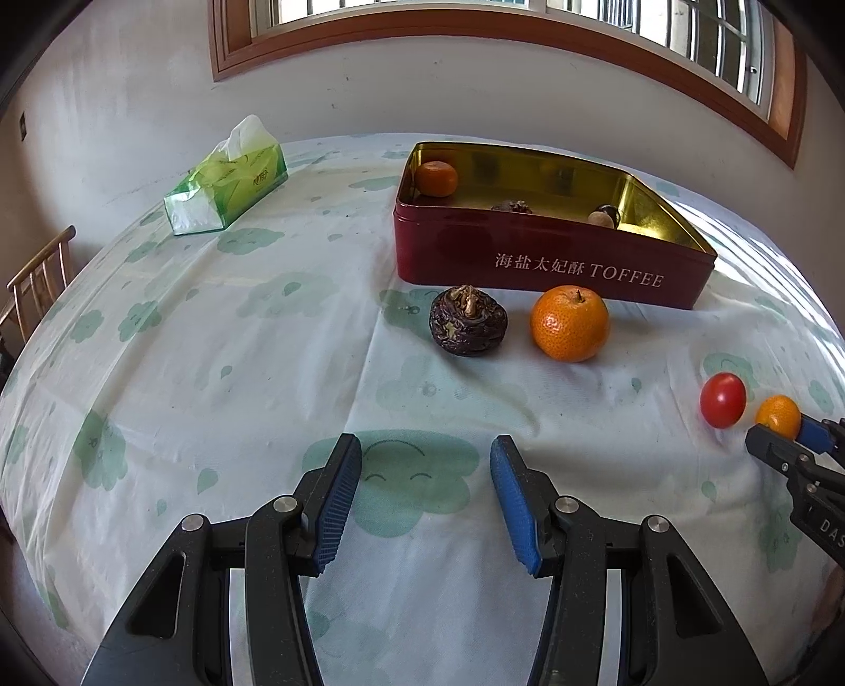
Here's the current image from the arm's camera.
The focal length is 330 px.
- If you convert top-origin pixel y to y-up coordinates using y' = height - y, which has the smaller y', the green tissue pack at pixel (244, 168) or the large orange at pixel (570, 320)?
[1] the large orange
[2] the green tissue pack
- [1] the large orange
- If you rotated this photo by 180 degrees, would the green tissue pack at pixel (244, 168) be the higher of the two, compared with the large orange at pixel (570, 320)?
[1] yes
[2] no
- [2] no
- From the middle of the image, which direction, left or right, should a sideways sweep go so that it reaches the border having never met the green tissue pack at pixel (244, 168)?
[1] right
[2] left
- [1] right
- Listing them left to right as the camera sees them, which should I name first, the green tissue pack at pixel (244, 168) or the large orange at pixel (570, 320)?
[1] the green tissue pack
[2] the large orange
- [1] the green tissue pack
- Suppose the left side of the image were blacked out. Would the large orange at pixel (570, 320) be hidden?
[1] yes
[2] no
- [2] no
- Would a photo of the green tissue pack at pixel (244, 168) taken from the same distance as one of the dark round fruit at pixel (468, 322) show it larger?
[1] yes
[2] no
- [1] yes
